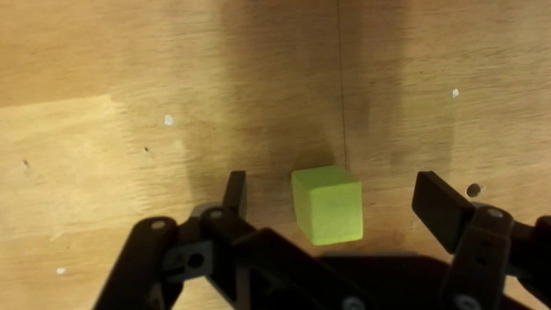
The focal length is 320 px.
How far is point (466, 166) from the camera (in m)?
0.192
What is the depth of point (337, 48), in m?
0.167
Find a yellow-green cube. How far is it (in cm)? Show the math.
Pixel: (330, 209)
Edges: (324, 166), (333, 244)
Apparent span = √((333 − 324)² + (244 − 166)²) = 79 px
Physical span ≈ 4.3 cm
Depth = focal length × physical span ÷ apparent span = 320 × 4.3 ÷ 79 = 17.4 cm
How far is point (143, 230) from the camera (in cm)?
10.3
